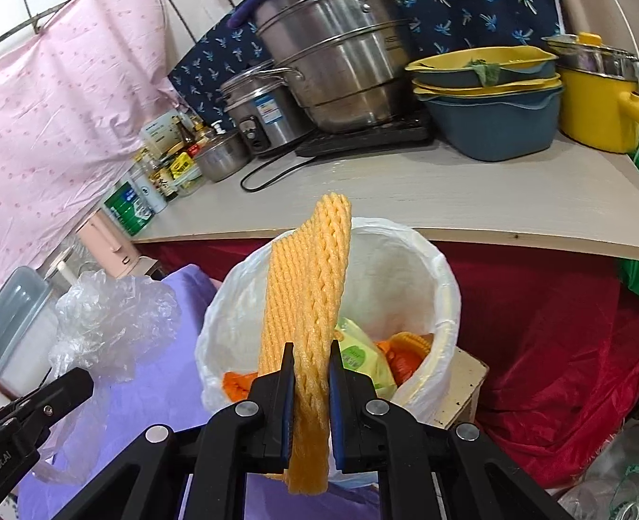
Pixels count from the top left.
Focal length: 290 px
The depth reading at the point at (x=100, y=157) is 34 inches.
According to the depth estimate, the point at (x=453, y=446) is 2 inches from the camera.
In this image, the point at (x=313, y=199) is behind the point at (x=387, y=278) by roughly 3 inches.
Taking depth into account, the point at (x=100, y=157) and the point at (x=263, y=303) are 41 inches apart.
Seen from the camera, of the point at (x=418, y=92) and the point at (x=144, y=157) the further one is the point at (x=144, y=157).
